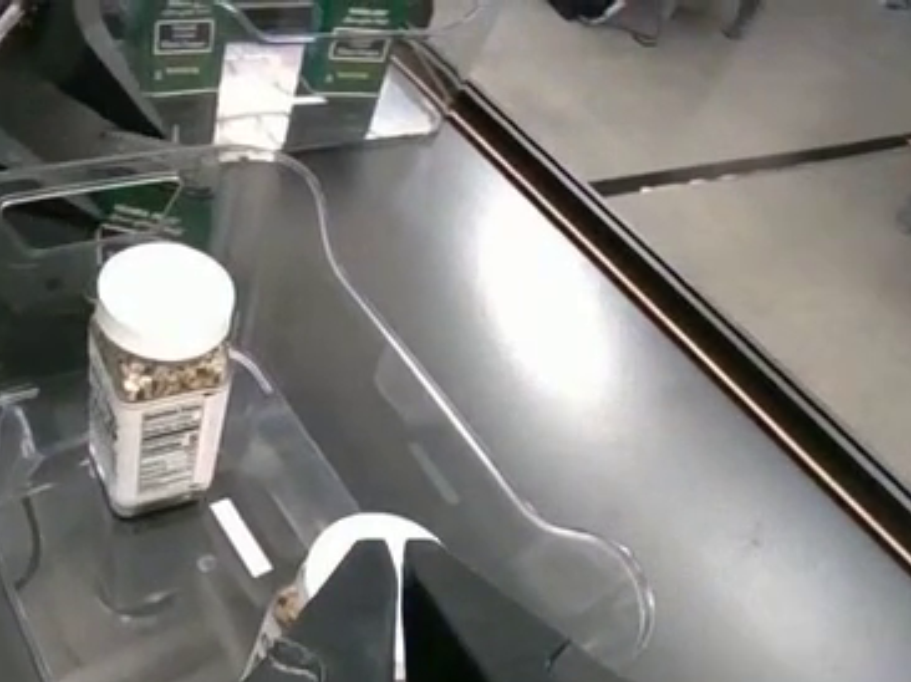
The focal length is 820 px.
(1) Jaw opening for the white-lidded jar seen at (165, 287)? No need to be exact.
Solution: Best guess: 5 cm.
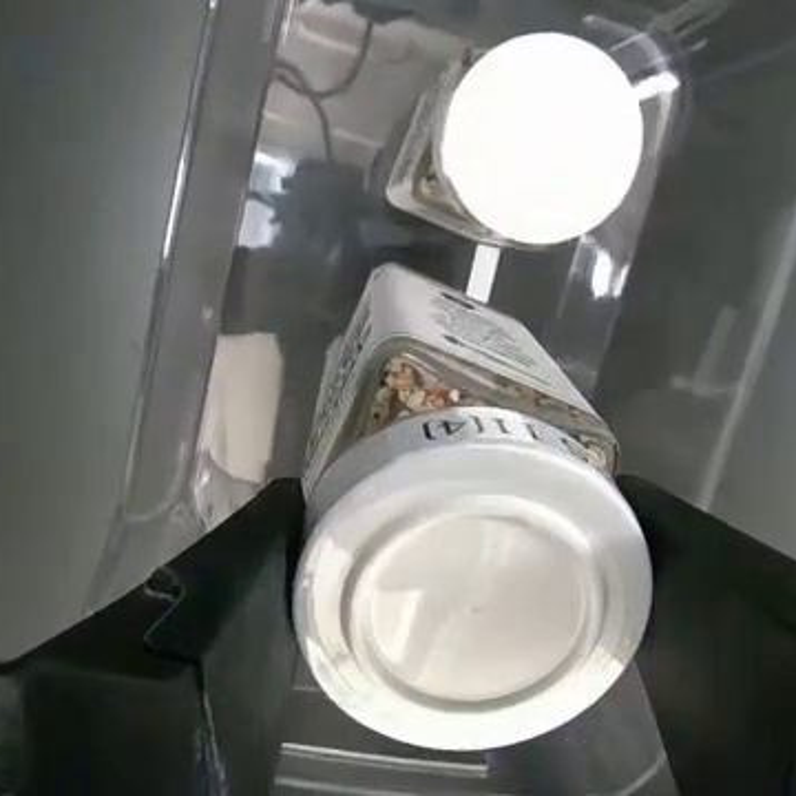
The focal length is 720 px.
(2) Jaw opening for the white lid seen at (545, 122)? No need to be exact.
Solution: Best guess: 4 cm.
